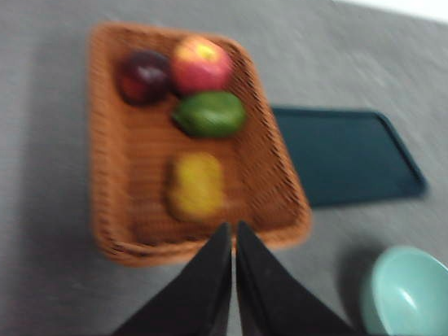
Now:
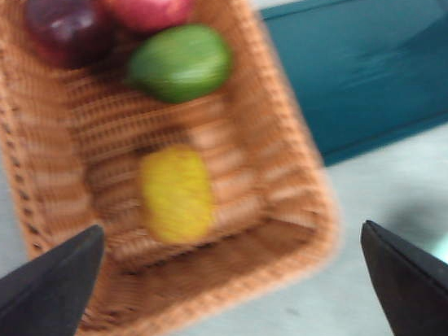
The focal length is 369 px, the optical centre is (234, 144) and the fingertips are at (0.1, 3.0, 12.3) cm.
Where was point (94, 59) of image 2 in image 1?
[153, 103]
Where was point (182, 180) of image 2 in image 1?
[206, 169]
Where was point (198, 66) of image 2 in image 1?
[226, 113]
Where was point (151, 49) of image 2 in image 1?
[197, 98]
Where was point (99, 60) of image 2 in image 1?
[155, 106]
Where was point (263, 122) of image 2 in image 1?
[261, 158]
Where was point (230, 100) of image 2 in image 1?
[237, 147]
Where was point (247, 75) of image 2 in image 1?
[254, 128]
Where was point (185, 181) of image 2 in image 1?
[208, 170]
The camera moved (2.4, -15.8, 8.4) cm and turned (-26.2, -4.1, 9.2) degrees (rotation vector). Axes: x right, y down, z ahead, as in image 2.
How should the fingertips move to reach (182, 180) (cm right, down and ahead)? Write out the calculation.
Match in image 1: (206, 169)
Lens distortion: small
With the camera's turn undone = (206, 169) rotated by (26.2, 4.1, -9.2) degrees = (222, -4)
Disparity in y = -4 - 180 = -184 px
Pixels from centre = -4 - 144 = -148 px
Depth = (focal length × move down - pixels from centre × move ahead) / disparity = (369 × (-15.8) - (-148) × 8.4) / (-184) = (-5830.2 - (-1243.2)) / (-184) = -4587 / (-184) = 24.9 cm
Right of the camera = (x - centre x) × depth / focal length = (182 - 234) × 24.9 / 369 = -3.5 cm
Down from the camera = (y - centre y) × depth / focal length = (180 - 144) × 24.9 / 369 = 2.4 cm
From the fingertips = (right, down, depth) - fingertips = (-3.5, 2.4, 24.9) - (0.1, 3.0, 12.3) = (-3.6, -0.6, 12.6) cm
Would closing now pinch that exact spot? no
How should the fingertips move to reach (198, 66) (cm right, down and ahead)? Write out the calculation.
Match in image 1: (226, 113)
Lens distortion: small
With the camera's turn undone = (226, 113) rotated by (26.2, 4.1, -9.2) degrees = (233, -77)
Disparity in y = -77 - 66 = -143 px
Pixels from centre = -77 - 144 = -221 px
Depth = (focal length × move down - pixels from centre × move ahead) / disparity = (369 × (-15.8) - (-221) × 8.4) / (-143) = (-5830.2 - (-1856.4)) / (-143) = -3973.8 / (-143) = 27.8 cm
Right of the camera = (x - centre x) × depth / focal length = (198 - 234) × 27.8 / 369 = -2.7 cm
Down from the camera = (y - centre y) × depth / focal length = (66 - 144) × 27.8 / 369 = -5.9 cm
From the fingertips = (right, down, depth) - fingertips = (-2.7, -5.9, 27.8) - (0.1, 3.0, 12.3) = (-2.8, -8.9, 15.5) cm
Would closing now pinch that exact spot? no
